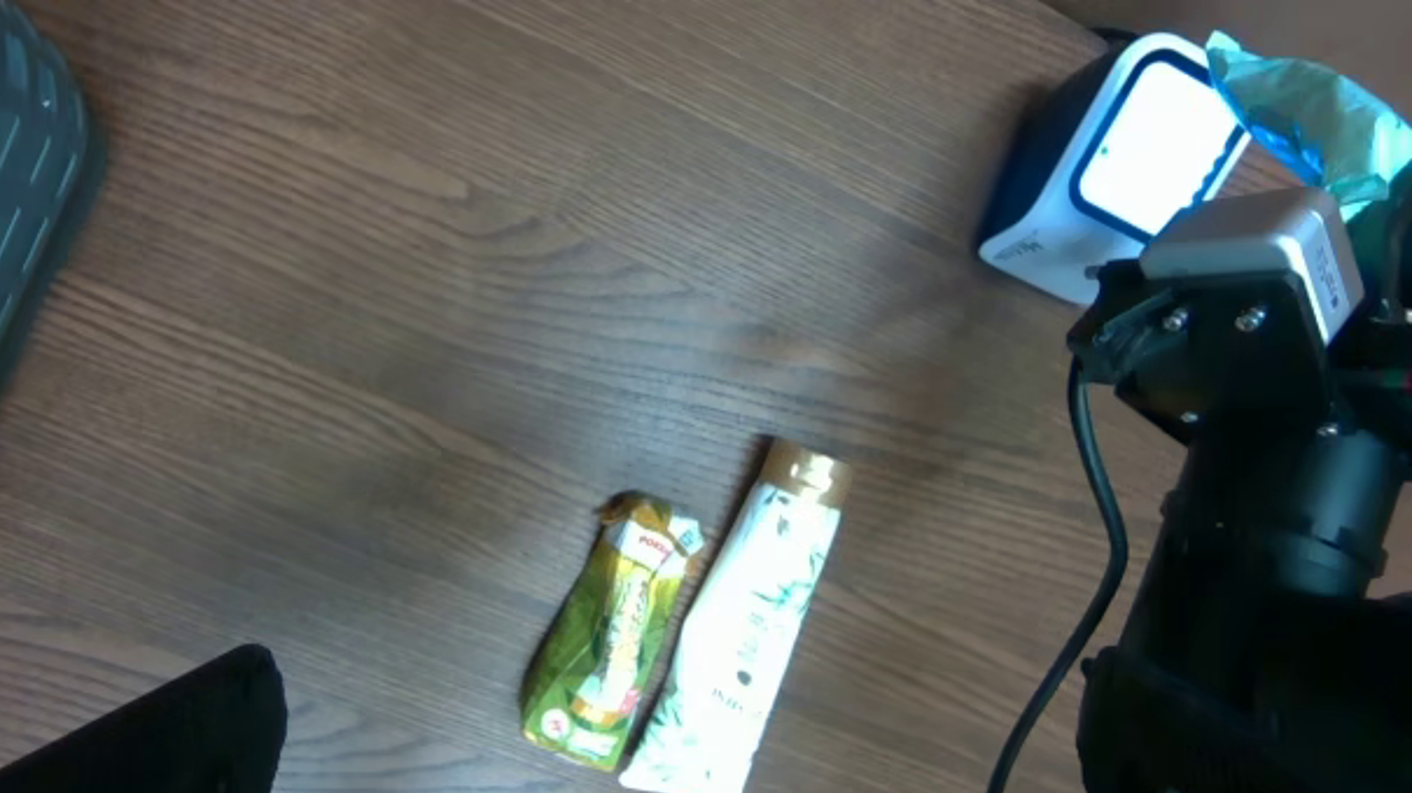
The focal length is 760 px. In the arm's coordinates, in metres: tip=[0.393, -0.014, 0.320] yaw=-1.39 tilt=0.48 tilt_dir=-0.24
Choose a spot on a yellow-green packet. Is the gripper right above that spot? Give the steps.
Yellow-green packet: at (596, 661)
Going straight down, the gripper lands at: (542, 473)
Gap right in the picture: about 0.025 m
Gap up in the picture: about -0.090 m
Picture right, in the arm's axes = (cos(yaw), sin(yaw)) = (cos(-1.39), sin(-1.39)) = (0.180, -0.984)
Picture up, in the arm's axes = (-sin(yaw), cos(yaw)) = (0.984, 0.180)
Move = gap right * picture right + gap up * picture up = 0.025 * (0.180, -0.984) + (-0.090) * (0.984, 0.180) = (-0.084, -0.041) m
Goal = tip + move = (0.393, -0.014) + (-0.084, -0.041) = (0.309, -0.055) m
Length of the move = sqrt((-0.084)^2 + (-0.041)^2) = 0.093 m
Lined up (within 0.02 m)? 0.093 >= 0.02, so no
